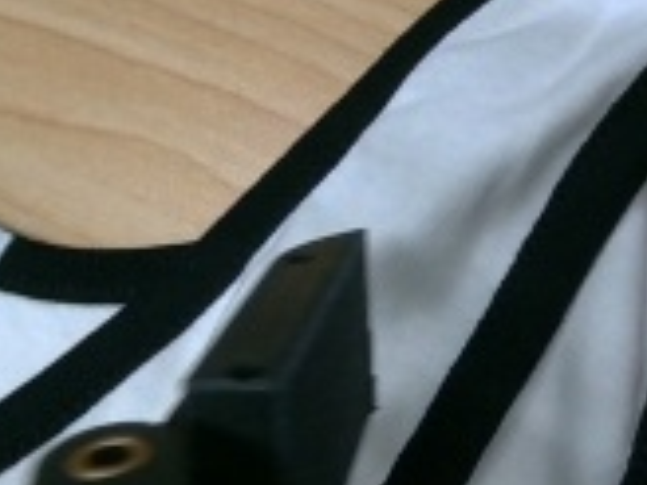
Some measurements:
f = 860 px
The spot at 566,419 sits 10.6 cm from the camera.
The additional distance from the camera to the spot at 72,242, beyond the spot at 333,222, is 3.6 cm.
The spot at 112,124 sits 15.7 cm from the camera.
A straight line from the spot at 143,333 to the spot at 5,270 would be 2.9 cm long.
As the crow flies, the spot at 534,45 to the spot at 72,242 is 7.9 cm.
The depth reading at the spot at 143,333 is 13.0 cm.
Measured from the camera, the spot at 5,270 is 14.5 cm away.
